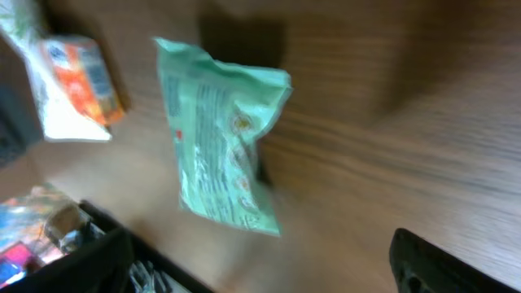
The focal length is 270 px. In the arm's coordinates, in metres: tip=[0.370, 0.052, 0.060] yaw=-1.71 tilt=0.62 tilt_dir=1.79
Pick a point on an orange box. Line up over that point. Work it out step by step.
Orange box: pixel (71, 52)
Spot straight below the gripper: (332, 147)
Error right in the picture ≈ -0.219 m
Error up in the picture ≈ 0.018 m
Picture right, in the arm's axes = (cos(yaw), sin(yaw)) = (cos(-1.71), sin(-1.71)) = (-0.139, -0.990)
Picture up, in the arm's axes = (-sin(yaw), cos(yaw)) = (0.990, -0.139)
Move = error right * picture right + error up * picture up = -0.219 * (-0.139, -0.990) + 0.018 * (0.990, -0.139) = (0.048, 0.214) m
Target = tip + move = (0.370, 0.052) + (0.048, 0.214) = (0.418, 0.266) m
Distance to move = sqrt(0.048^2 + 0.214^2) = 0.219 m
Already lined up (within 0.02 m)? 0.219 >= 0.02, so no
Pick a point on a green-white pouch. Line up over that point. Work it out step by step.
Green-white pouch: pixel (225, 97)
Spot straight below the gripper: (332, 147)
Error right in the picture ≈ -0.043 m
Error up in the picture ≈ 0.031 m
Picture right, in the arm's axes = (cos(yaw), sin(yaw)) = (cos(-1.71), sin(-1.71)) = (-0.139, -0.990)
Picture up, in the arm's axes = (-sin(yaw), cos(yaw)) = (0.990, -0.139)
Move = error right * picture right + error up * picture up = -0.043 * (-0.139, -0.990) + 0.031 * (0.990, -0.139) = (0.037, 0.038) m
Target = tip + move = (0.370, 0.052) + (0.037, 0.038) = (0.407, 0.090) m
Distance to move = sqrt(0.037^2 + 0.038^2) = 0.053 m
Already lined up (within 0.02 m)? 0.053 >= 0.02, so no
